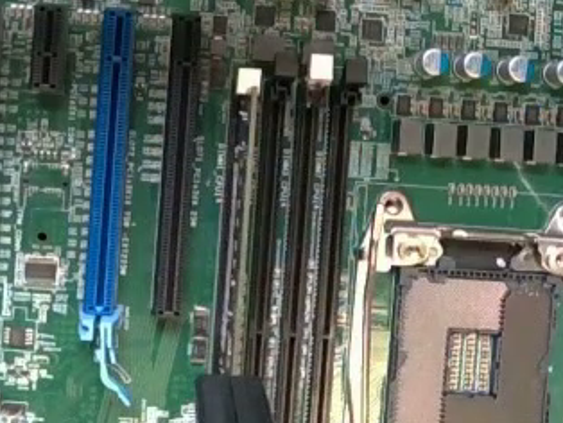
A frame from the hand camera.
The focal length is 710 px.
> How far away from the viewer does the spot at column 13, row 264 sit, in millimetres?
The depth is 211 millimetres.
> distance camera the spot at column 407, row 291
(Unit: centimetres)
Looks like 23.1 centimetres.
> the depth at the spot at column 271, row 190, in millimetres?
Maybe 221 millimetres.
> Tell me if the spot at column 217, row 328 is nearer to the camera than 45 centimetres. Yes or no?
Yes
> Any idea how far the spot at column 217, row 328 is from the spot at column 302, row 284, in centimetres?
Roughly 2.9 centimetres in a straight line.
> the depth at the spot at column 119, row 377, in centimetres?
Depth: 22.1 centimetres.
